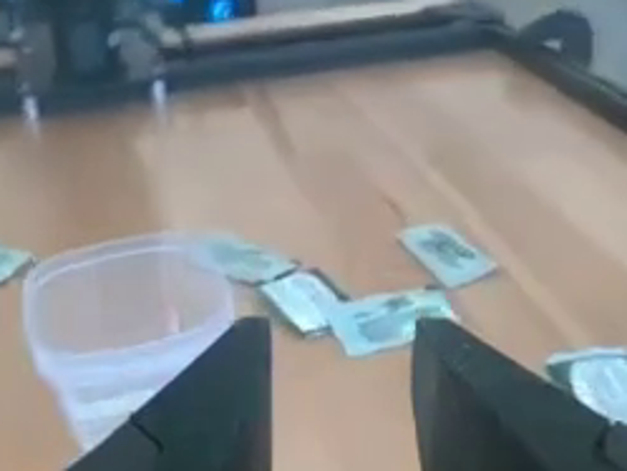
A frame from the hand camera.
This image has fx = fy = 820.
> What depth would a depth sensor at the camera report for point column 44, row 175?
56.8 cm
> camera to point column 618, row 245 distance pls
45.6 cm
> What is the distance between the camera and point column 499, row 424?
7.6 cm
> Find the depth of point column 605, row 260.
44.4 cm
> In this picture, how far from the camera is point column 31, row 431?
34.5 cm
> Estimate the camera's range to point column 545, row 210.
49.2 cm
